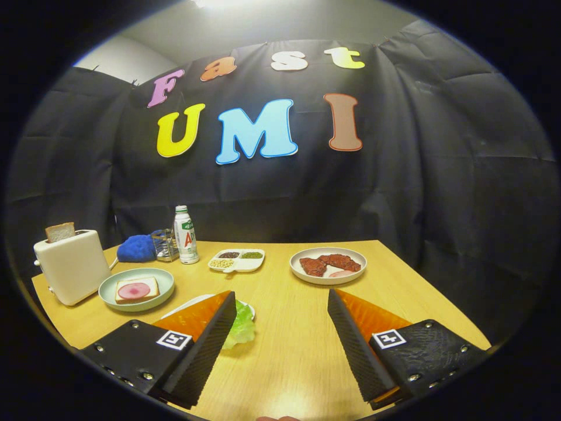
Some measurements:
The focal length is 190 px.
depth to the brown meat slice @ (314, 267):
0.469 metres.
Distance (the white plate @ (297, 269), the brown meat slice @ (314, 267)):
0.044 metres.
